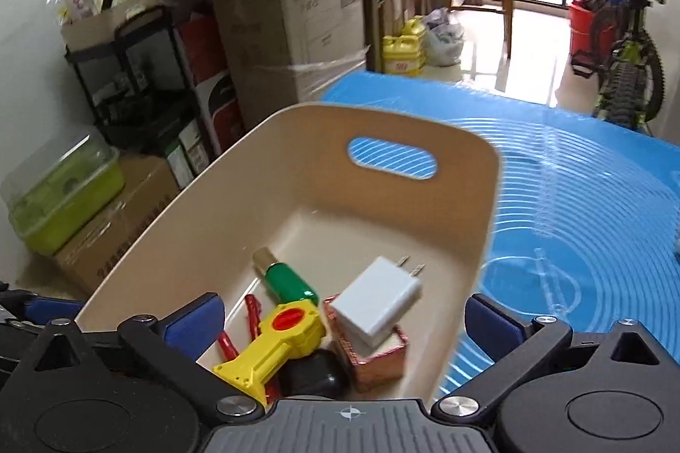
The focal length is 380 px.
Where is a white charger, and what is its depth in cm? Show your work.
Pixel: (383, 300)
Opposite edges: (350, 331), (401, 268)
Size in pixels = sqrt((401 - 350)^2 + (331 - 268)^2) = 81 px
Physical size: about 4.9 cm
Distance = focal length * physical size / size in pixels = 380 * 4.9 / 81 = 23.0 cm
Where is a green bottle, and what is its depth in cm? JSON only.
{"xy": [289, 282], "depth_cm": 29.7}
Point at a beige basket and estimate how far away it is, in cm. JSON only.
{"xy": [272, 139], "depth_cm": 31.6}
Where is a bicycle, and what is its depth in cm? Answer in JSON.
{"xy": [630, 53], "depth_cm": 69.3}
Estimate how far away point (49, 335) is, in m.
0.066
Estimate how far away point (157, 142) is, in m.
0.926
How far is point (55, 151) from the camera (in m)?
0.710
